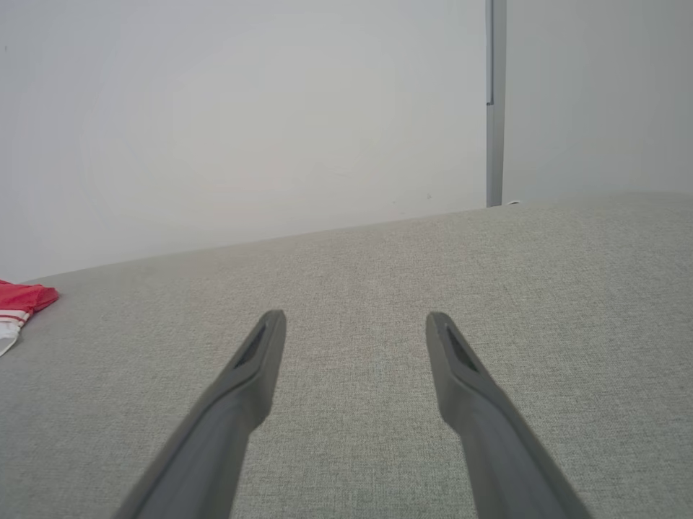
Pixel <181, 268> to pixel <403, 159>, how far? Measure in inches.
Measured in 3D, the distance from pixel <181, 268> to pixel <403, 159> is 16 in.
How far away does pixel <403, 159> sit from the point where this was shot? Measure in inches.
The z-distance from the camera to pixel <403, 159> is 25 in.
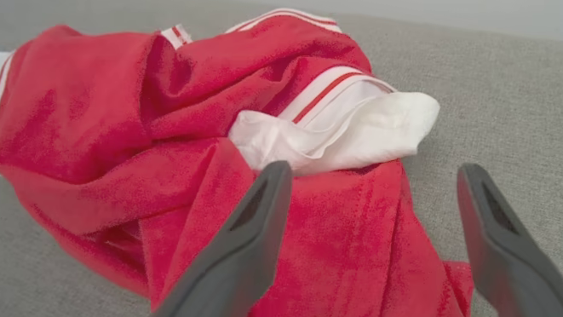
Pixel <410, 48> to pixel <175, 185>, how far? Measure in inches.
Measured in 3D, the distance from pixel <410, 48> to pixel <175, 185> is 9 in.
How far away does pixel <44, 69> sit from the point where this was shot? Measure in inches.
The z-distance from the camera to pixel <44, 69> is 8 in.
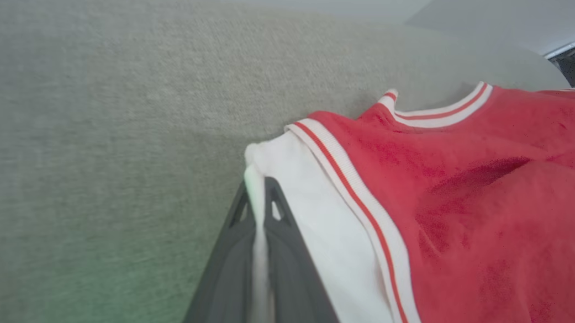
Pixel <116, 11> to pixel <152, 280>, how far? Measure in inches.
Measured in 3D, the distance from pixel <116, 11> to pixel <152, 280> is 6 in.
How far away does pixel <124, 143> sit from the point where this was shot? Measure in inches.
The z-distance from the camera to pixel <124, 143> is 5 in.
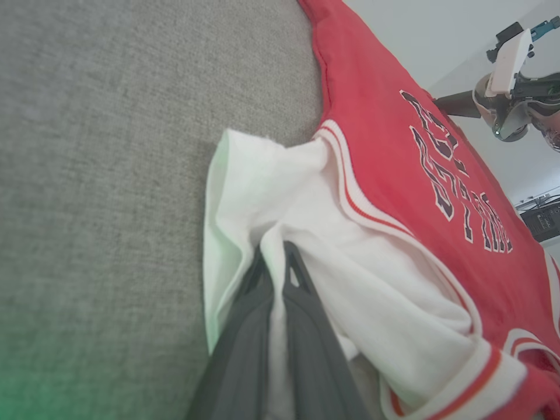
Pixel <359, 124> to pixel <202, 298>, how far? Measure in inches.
Measured in 3D, the distance from pixel <359, 124> to pixel <202, 298> is 5 in.
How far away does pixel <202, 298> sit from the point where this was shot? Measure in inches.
The z-distance from the camera to pixel <202, 298> is 3 in.
